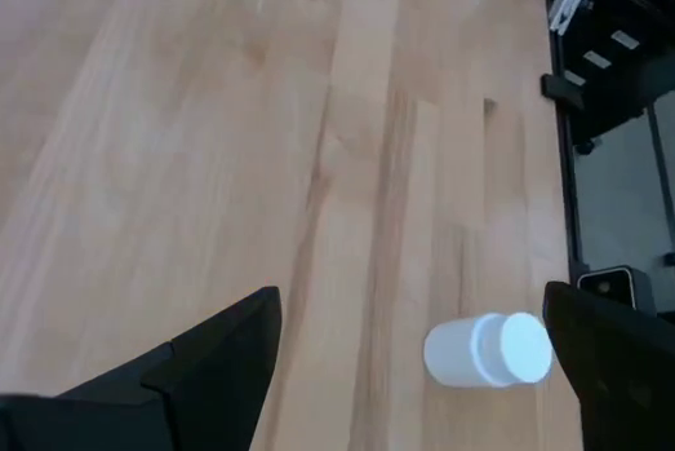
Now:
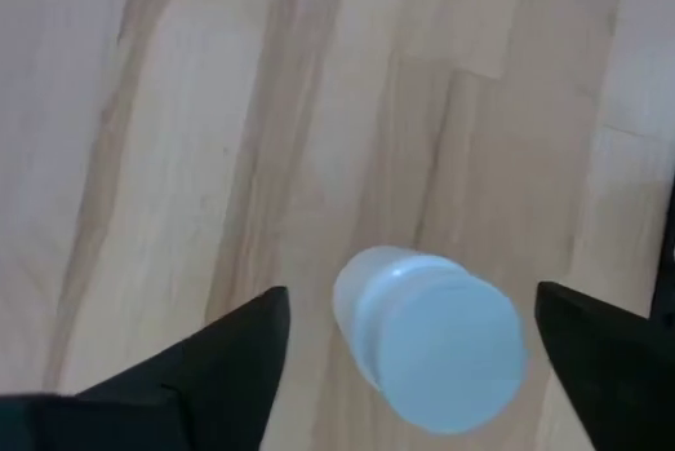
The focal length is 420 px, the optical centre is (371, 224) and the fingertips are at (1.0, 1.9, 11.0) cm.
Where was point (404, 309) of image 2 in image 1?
[506, 327]
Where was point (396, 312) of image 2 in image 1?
[503, 329]
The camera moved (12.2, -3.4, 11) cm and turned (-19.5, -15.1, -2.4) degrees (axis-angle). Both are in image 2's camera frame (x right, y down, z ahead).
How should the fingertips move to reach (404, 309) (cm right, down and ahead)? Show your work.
Same point in image 1: (506, 327)
Lens distortion: small
With the camera's turn undone = (506, 327) rotated by (19.5, 15.1, 2.4) degrees = (635, 194)
Parallax in x = 635 - 404 = 231 px
Pixels from centre = 635 - 371 = 264 px
Depth = (focal length × move right - pixels from centre × move ahead) / parallax = (420 × 12.2 - 264 × 11) / 231 = (5124 - 2904) / 231 = 2220 / 231 = 9.6 cm
Right of the camera = (x - centre x) × depth / focal length = (404 - 371) × 9.6 / 420 = 0.8 cm
Down from the camera = (y - centre y) × depth / focal length = (309 - 224) × 9.6 / 420 = 1.9 cm
From the fingertips = (right, down, depth) - fingertips = (0.8, 1.9, 9.6) - (1.0, 1.9, 11.0) = (-0.2, 0.0, -1.4) cm
Between the fingers? yes
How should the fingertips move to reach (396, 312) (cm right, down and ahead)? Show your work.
Same point in image 1: (503, 329)
Lens distortion: small
With the camera's turn undone = (503, 329) rotated by (19.5, 15.1, 2.4) degrees = (631, 195)
Parallax in x = 631 - 396 = 235 px
Pixels from centre = 631 - 371 = 260 px
Depth = (focal length × move right - pixels from centre × move ahead) / parallax = (420 × 12.2 - 260 × 11) / 235 = (5124 - 2860) / 235 = 2264 / 235 = 9.6 cm
Right of the camera = (x - centre x) × depth / focal length = (396 - 371) × 9.6 / 420 = 0.6 cm
Down from the camera = (y - centre y) × depth / focal length = (312 - 224) × 9.6 / 420 = 2.0 cm
From the fingertips = (right, down, depth) - fingertips = (0.6, 2.0, 9.6) - (1.0, 1.9, 11.0) = (-0.4, 0.1, -1.4) cm
Between the fingers? yes
